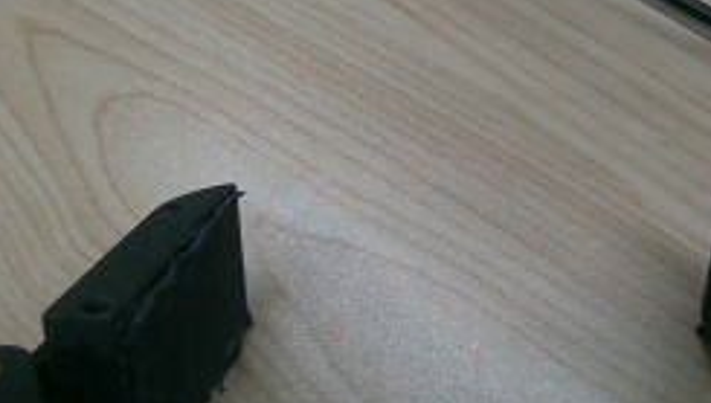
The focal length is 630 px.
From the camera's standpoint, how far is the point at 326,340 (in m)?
0.105

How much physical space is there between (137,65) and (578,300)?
100mm

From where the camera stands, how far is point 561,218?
110 millimetres

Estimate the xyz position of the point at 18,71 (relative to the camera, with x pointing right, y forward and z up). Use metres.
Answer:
(-0.070, 0.138, 0.027)

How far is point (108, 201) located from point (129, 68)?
3.1 centimetres

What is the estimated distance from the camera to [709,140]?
0.371 feet

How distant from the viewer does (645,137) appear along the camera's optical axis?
0.115m

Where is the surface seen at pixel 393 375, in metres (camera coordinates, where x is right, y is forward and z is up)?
(0.006, 0.101, -0.028)

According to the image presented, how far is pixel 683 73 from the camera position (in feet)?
0.396

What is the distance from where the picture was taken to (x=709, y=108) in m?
0.116

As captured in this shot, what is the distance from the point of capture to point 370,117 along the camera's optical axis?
12.4cm

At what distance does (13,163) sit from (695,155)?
0.130 meters

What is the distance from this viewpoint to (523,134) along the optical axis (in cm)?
11.8

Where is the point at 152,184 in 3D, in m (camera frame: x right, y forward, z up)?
(-0.037, 0.122, 0.003)

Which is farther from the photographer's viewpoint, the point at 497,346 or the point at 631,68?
the point at 631,68

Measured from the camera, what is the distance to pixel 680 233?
106 millimetres

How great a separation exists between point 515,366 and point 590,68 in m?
0.063

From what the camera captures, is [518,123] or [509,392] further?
[518,123]

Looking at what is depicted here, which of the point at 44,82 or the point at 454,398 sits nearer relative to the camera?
the point at 454,398

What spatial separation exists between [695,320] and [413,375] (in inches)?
1.86

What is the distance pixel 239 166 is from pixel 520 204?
5.3 centimetres
